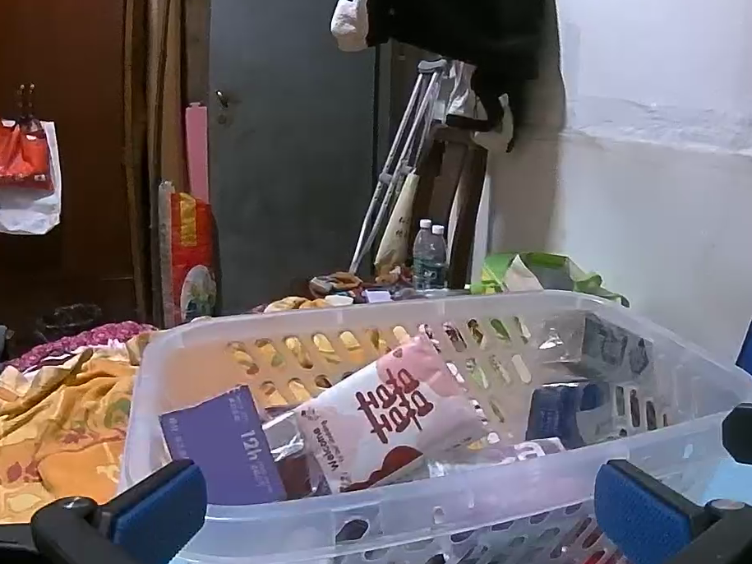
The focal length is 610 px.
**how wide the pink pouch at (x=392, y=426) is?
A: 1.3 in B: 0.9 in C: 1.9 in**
C

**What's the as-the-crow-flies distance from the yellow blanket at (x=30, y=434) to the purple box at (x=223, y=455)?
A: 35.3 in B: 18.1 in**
A

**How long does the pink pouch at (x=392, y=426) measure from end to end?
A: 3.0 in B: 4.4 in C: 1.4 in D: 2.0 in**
A

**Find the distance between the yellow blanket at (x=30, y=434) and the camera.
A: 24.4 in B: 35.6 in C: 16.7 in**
B

